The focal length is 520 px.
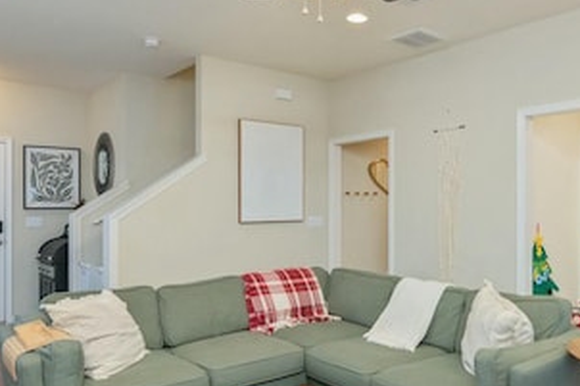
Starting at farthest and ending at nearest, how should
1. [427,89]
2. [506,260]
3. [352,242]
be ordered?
[352,242] → [427,89] → [506,260]

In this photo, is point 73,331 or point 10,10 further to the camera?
point 10,10

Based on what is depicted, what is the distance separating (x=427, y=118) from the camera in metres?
4.56

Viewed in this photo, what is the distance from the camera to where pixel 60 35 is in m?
4.53

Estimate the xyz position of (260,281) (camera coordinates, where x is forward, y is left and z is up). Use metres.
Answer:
(3.94, 0.20, -0.68)

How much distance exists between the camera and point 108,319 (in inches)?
121

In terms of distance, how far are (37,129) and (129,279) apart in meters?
2.82

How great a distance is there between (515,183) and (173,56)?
323 centimetres

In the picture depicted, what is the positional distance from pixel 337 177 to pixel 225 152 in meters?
1.29

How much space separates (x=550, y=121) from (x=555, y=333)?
262 centimetres

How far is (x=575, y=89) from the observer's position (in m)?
3.44

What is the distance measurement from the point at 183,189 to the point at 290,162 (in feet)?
3.75

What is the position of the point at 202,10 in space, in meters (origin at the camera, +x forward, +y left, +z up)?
(3.82, 0.57, 1.25)

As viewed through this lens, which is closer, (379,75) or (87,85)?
(379,75)

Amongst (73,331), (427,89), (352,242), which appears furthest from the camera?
(352,242)

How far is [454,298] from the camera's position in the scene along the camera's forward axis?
3.13 metres

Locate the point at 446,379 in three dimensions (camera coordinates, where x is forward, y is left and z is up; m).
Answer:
(2.50, -0.81, -0.96)

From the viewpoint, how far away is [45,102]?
6469 millimetres

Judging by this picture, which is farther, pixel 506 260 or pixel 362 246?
pixel 362 246

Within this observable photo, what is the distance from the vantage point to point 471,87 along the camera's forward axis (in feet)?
13.7

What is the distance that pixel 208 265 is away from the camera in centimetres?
489

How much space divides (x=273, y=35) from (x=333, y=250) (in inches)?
94.3

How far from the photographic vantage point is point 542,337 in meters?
2.61
